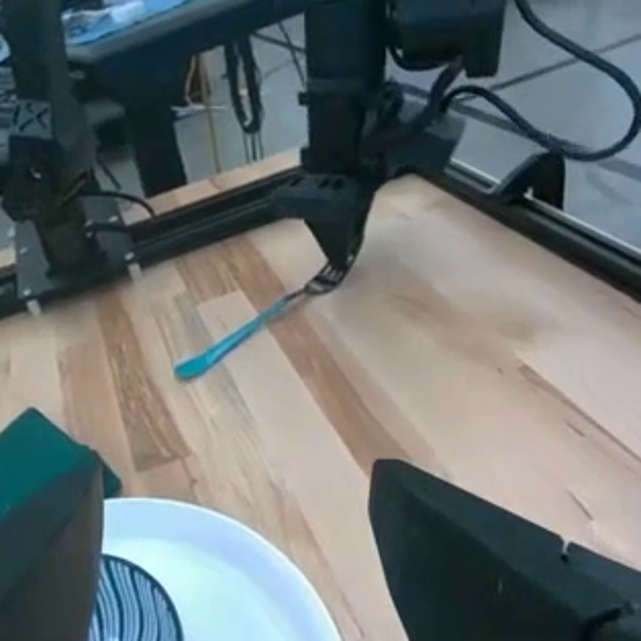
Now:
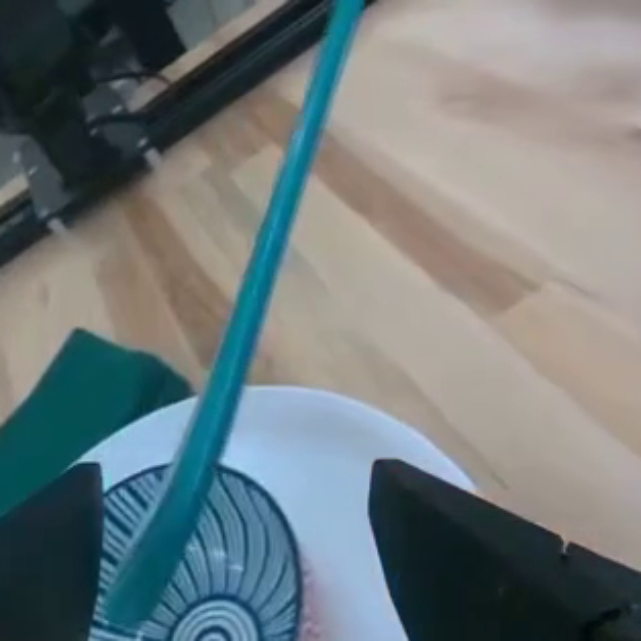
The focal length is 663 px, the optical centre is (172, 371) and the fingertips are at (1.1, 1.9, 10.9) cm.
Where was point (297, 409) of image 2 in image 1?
[209, 529]
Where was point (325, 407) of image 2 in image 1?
[234, 534]
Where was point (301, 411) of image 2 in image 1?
[212, 532]
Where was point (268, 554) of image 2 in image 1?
out of view
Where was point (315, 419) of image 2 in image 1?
[222, 542]
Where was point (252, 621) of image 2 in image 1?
out of view
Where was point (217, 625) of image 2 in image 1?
out of view
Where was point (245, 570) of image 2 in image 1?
out of view
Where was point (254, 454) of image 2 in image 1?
[163, 560]
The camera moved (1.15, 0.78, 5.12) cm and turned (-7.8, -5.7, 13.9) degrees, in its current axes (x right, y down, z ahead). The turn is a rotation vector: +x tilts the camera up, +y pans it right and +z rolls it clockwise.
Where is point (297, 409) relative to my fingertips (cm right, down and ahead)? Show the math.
Same point in image 1: (209, 529)
Lens distortion: small
With the camera's turn undone = (209, 529) rotated by (7.8, 5.7, -13.9) degrees = (300, 417)
Parallax in y = 417 - 409 = 8 px, too small to triangulate
Estimated depth ≈ 31.9 cm
Right of the camera = (x - centre x) × depth / focal length = (297 - 172) × 31.9 / 663 = 6.0 cm
Down from the camera = (y - centre y) × depth / focal length = (409 - 371) × 31.9 / 663 = 1.8 cm
Offset = (right, down, depth) - fingertips = (6.0, 1.8, 31.9) - (1.1, 1.9, 10.9) = (4.9, -0.1, 21.0) cm
Between the fingers? no
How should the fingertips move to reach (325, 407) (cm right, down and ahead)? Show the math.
Same point in image 1: (234, 534)
Lens distortion: small
With the camera's turn undone = (234, 534) rotated by (7.8, 5.7, -13.9) degrees = (325, 416)
Parallax in y = 416 - 407 = 9 px, too small to triangulate
Estimated depth ≈ 30.6 cm
Right of the camera = (x - centre x) × depth / focal length = (325 - 172) × 30.6 / 663 = 7.1 cm
Down from the camera = (y - centre y) × depth / focal length = (407 - 371) × 30.6 / 663 = 1.7 cm
Offset = (right, down, depth) - fingertips = (7.1, 1.7, 30.6) - (1.1, 1.9, 10.9) = (6.0, -0.2, 19.7) cm
Between the fingers? no
